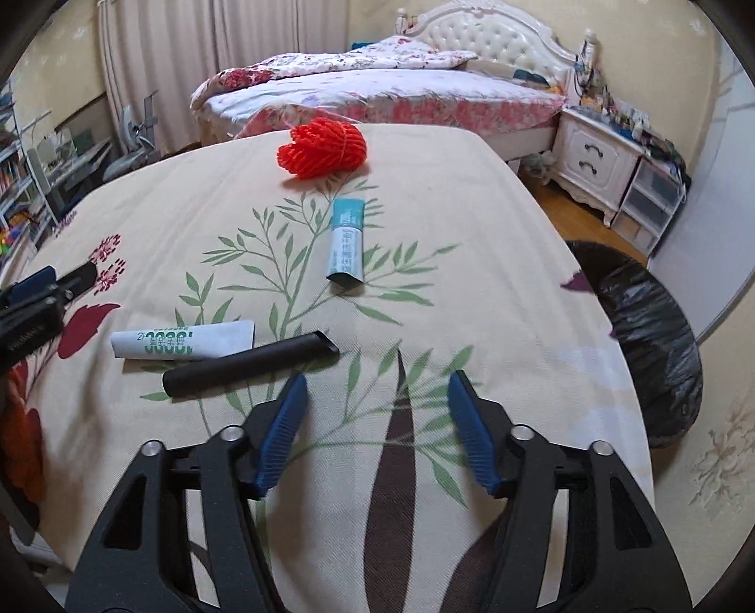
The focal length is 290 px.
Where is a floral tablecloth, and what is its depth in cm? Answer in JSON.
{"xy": [472, 245], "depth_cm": 18.5}
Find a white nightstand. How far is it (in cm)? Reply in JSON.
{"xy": [594, 160], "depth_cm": 117.8}
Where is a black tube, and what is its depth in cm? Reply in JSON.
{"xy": [249, 364], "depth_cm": 12.4}
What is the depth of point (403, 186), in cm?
23.6
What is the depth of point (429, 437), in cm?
11.1
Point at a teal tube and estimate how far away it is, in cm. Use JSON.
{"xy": [347, 243], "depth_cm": 17.1}
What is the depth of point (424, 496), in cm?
9.5
